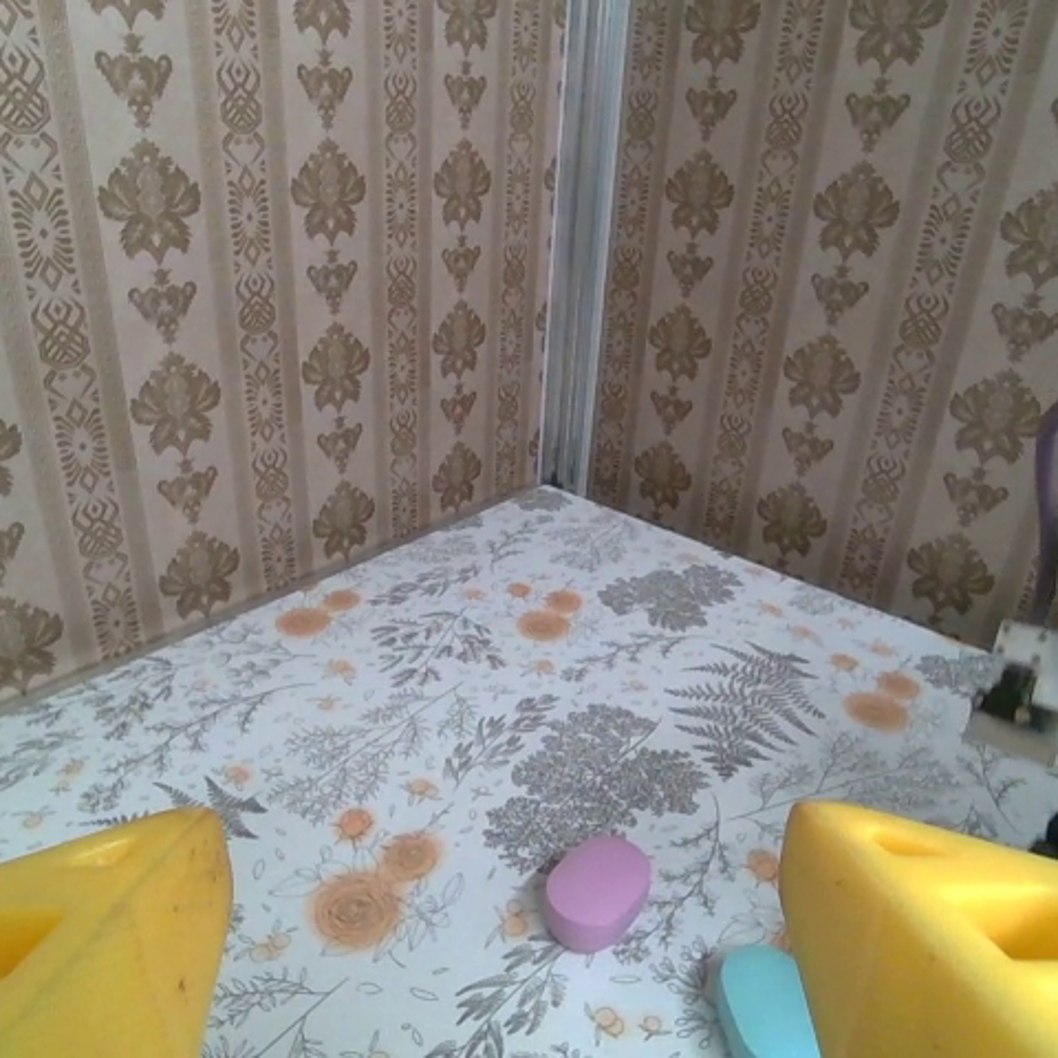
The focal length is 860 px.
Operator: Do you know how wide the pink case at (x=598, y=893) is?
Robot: About 6.0 cm
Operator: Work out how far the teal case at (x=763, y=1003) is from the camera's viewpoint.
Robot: About 35.5 cm
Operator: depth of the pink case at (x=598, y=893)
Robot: About 40.3 cm
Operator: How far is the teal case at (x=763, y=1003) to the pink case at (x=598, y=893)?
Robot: About 8.3 cm
